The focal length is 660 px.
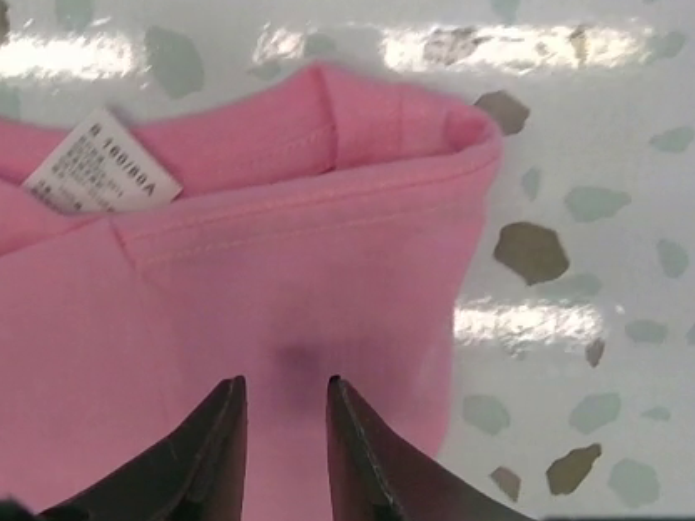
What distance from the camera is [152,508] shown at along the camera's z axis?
0.073 metres

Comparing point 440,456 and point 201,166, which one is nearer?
point 201,166

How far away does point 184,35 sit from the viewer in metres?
0.167

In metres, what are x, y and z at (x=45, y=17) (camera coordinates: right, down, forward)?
(-0.076, -0.061, 0.164)

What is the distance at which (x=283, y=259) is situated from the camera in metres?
0.167

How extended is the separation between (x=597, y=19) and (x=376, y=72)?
0.055 meters

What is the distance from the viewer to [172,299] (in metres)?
0.168

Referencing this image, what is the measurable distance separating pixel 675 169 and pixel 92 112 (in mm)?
152

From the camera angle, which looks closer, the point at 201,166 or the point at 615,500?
the point at 201,166

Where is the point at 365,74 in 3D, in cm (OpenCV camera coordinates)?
(0.4, -4.7, 17.1)

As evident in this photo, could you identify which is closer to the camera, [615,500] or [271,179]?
[271,179]

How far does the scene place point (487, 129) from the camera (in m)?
0.167

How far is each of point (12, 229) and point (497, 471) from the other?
0.157m

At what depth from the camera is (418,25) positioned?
16.9 cm

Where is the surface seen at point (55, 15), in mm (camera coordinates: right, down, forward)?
(-74, -62, 165)

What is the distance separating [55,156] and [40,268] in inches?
1.16

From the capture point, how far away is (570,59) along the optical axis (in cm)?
17.2

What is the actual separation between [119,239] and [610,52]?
13.1 centimetres

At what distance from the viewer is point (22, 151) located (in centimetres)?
16.9

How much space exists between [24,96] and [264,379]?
9.8 cm

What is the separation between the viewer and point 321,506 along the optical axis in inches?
7.29
